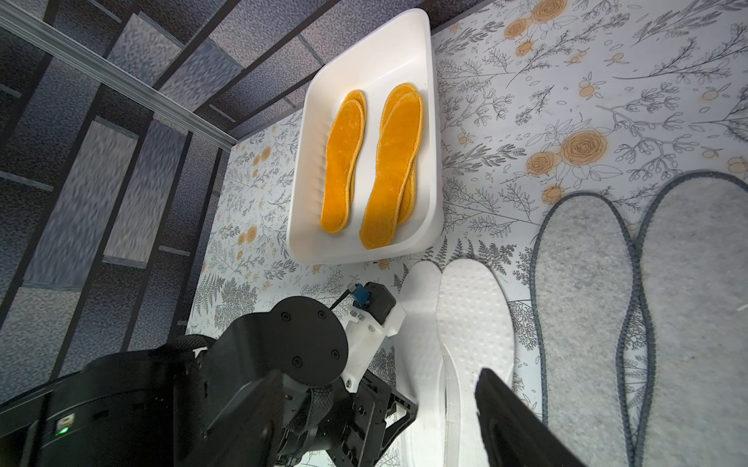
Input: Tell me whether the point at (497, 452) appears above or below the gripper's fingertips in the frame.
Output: Below
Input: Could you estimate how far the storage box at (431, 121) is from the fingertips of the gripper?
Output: Roughly 28.6cm
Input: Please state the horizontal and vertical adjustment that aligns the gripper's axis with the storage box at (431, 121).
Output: Right by 6.1cm, up by 6.3cm
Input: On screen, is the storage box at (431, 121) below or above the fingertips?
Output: Above
